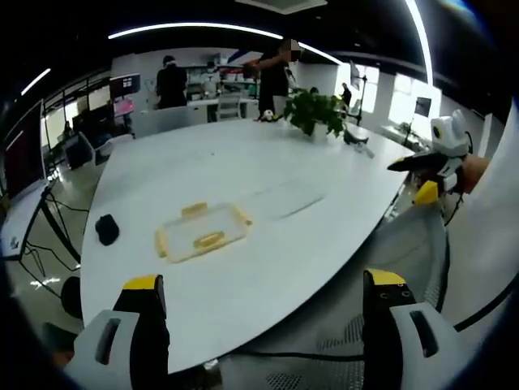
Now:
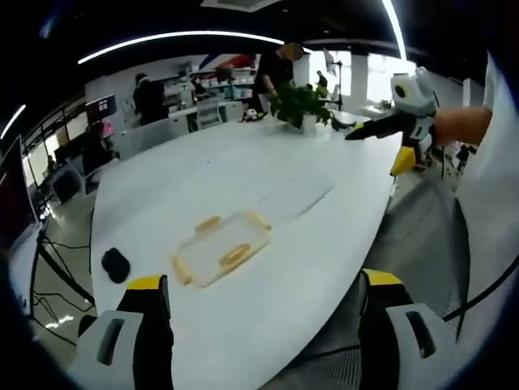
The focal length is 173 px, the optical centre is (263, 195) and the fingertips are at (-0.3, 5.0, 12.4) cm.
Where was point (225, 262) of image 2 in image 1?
[199, 244]
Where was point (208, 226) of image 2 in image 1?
[193, 210]
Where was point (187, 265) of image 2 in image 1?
[167, 241]
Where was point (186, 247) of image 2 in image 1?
[169, 226]
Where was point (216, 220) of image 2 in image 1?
[203, 206]
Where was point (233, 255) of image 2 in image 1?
[206, 239]
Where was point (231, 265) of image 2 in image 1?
[205, 248]
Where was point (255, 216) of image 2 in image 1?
[238, 210]
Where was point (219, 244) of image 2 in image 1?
[198, 228]
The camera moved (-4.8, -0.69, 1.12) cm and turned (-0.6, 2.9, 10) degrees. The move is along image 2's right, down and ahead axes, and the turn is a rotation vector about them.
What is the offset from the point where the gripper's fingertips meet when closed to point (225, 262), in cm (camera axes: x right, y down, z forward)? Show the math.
Same point in image 1: (199, 244)
Lens distortion: too large to triangulate
Estimated depth: about 26.3 cm
Right of the camera: about -6.2 cm
Down from the camera: about 10.9 cm
Offset = (right, down, depth) - fingertips = (-6.2, 10.9, 26.3) - (-0.3, 5.0, 12.4) = (-5.9, 5.9, 13.9) cm
Between the fingers? no
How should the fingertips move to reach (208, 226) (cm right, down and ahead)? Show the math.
Same point in image 1: (193, 210)
Lens distortion: small
Corrected for the turn = (193, 210) rotated by (0.6, -2.9, -10) degrees = (186, 221)
Disparity in x = 186 - 208 = -22 px
Pixels from centre = 186 - 263 = -77 px
Depth = (focal length * move right - pixels from centre * move ahead) / disparity = (173 * (-4.8) - (-77) * 1.12) / (-22) = (-830.4 - (-86.24)) / (-22) = -744.16 / (-22) = 33.8 cm
Right of the camera: about -11.5 cm
Down from the camera: about 6.3 cm
Offset = (right, down, depth) - fingertips = (-11.5, 6.3, 33.8) - (-0.3, 5.0, 12.4) = (-11.2, 1.3, 21.4) cm
Between the fingers? no
